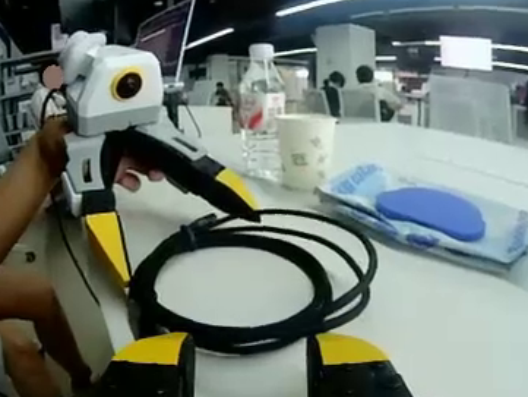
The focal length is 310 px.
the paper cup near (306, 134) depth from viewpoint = 32.9 centimetres
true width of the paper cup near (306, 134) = 6.1 centimetres
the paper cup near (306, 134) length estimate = 8.6 centimetres
